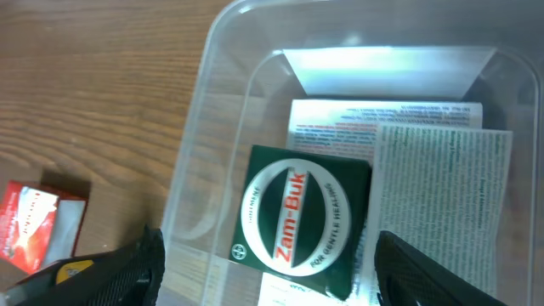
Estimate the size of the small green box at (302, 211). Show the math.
True size ≈ 6.0 cm
Edges: (289, 280), (313, 154)
Size in pixels = sqrt((313 - 289)^2 + (280 - 154)^2) = 128 px
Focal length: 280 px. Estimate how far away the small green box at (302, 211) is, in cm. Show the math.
Depth = focal length * true size / size in pixels = 280 * 6.0 / 128 = 13.1 cm
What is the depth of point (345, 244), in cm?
12.3
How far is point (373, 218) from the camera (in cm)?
12.4
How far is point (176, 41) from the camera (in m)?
0.264
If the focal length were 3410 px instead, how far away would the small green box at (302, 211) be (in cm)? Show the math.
Depth = focal length * true size / size in pixels = 3410 * 6.0 / 128 = 159.8 cm
